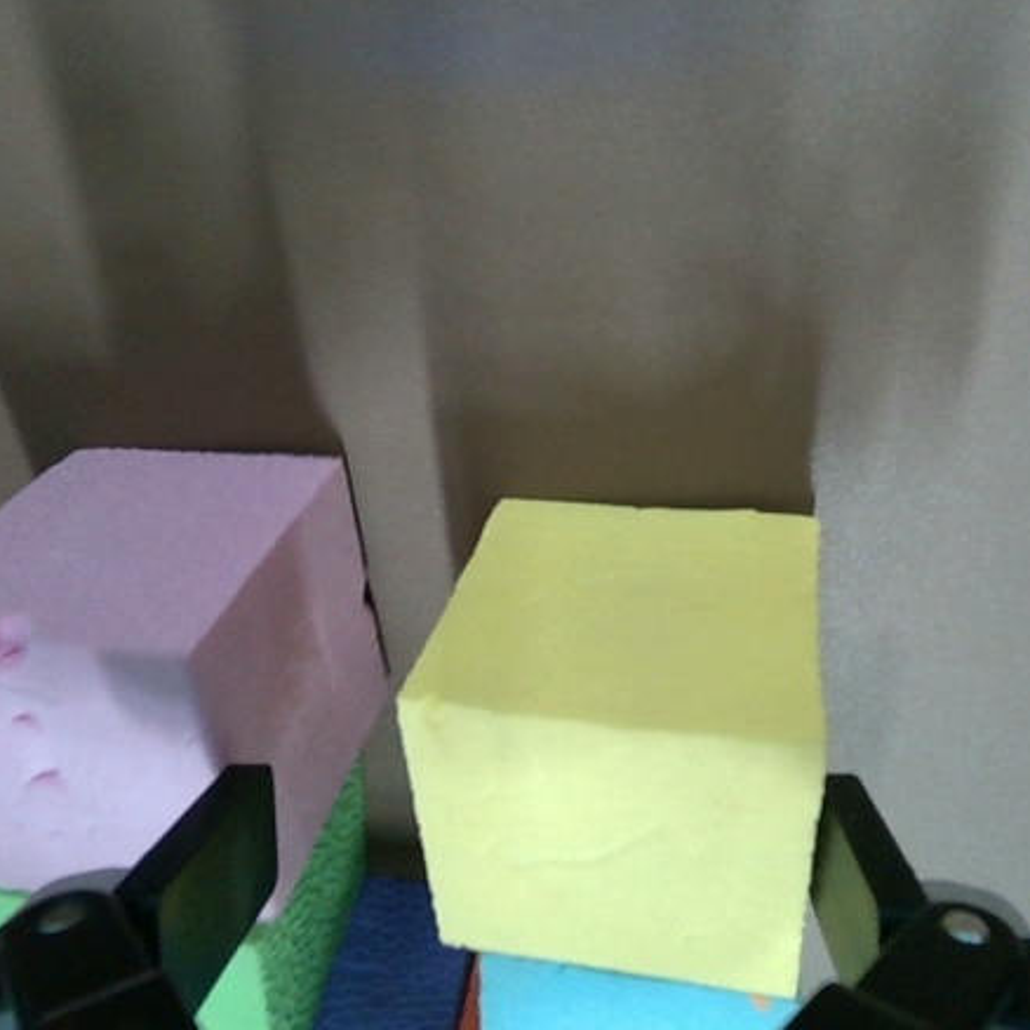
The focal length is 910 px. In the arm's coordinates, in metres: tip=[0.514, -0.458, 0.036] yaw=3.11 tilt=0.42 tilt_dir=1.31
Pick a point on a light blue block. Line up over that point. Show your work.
Light blue block: pixel (525, 993)
Going straight down, the gripper lands at: (545, 820)
Error right in the image ≈ -0.002 m
Error up in the image ≈ -0.027 m
Image right, in the arm's axes = (cos(yaw), sin(yaw)) = (cos(3.11), sin(3.11)) = (-1.000, 0.032)
Image up, in the arm's axes = (-sin(yaw), cos(yaw)) = (-0.032, -1.000)
Move = error right × image right + error up × image up = -0.002 × (-1.000, 0.032) + (-0.027) × (-0.032, -1.000) = (0.003, 0.027) m
Target = tip + move = (0.514, -0.458) + (0.003, 0.027) = (0.517, -0.431) m
Length of the move = √(0.003² + 0.027²) = 0.027 m
Lined up to begin with (within 0.02 m)? 0.027 ≥ 0.02, so no
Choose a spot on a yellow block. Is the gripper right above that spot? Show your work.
Yellow block: pixel (612, 711)
Going straight down, the gripper lands at: (545, 820)
Error right in the image ≈ 0.015 m
Error up in the image ≈ 0.041 m
Image right, in the arm's axes = (cos(yaw), sin(yaw)) = (cos(3.11), sin(3.11)) = (-1.000, 0.032)
Image up, in the arm's axes = (-sin(yaw), cos(yaw)) = (-0.032, -1.000)
Move = error right × image right + error up × image up = 0.015 × (-1.000, 0.032) + 0.041 × (-0.032, -1.000) = (-0.016, -0.041) m
Target = tip + move = (0.514, -0.458) + (-0.016, -0.041) = (0.498, -0.499) m
Length of the move = √((-0.016)² + (-0.041)²) = 0.044 m
Lined up (within 0.02 m)? 0.044 ≥ 0.02, so no
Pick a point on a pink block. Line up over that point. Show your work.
Pink block: pixel (154, 624)
Going straight down, the gripper lands at: (545, 820)
Error right in the image ≈ -0.058 m
Error up in the image ≈ 0.047 m
Image right, in the arm's axes = (cos(yaw), sin(yaw)) = (cos(3.11), sin(3.11)) = (-1.000, 0.032)
Image up, in the arm's axes = (-sin(yaw), cos(yaw)) = (-0.032, -1.000)
Move = error right × image right + error up × image up = -0.058 × (-1.000, 0.032) + 0.047 × (-0.032, -1.000) = (0.056, -0.049) m
Target = tip + move = (0.514, -0.458) + (0.056, -0.049) = (0.570, -0.507) m
Length of the move = √(0.056² + (-0.049)²) = 0.074 m
Lined up to begin with (within 0.02 m)? 0.074 ≥ 0.02, so no
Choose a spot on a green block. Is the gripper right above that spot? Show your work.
Green block: pixel (269, 988)
Going straight down, the gripper lands at: (545, 820)
Error right in the image ≈ -0.055 m
Error up in the image ≈ -0.041 m
Image right, in the arm's axes = (cos(yaw), sin(yaw)) = (cos(3.11), sin(3.11)) = (-1.000, 0.032)
Image up, in the arm's axes = (-sin(yaw), cos(yaw)) = (-0.032, -1.000)
Move = error right × image right + error up × image up = -0.055 × (-1.000, 0.032) + (-0.041) × (-0.032, -1.000) = (0.056, 0.039) m
Target = tip + move = (0.514, -0.458) + (0.056, 0.039) = (0.570, -0.419) m
Length of the move = √(0.056² + 0.039²) = 0.068 m
Lined up (within 0.02 m)? 0.068 ≥ 0.02, so no
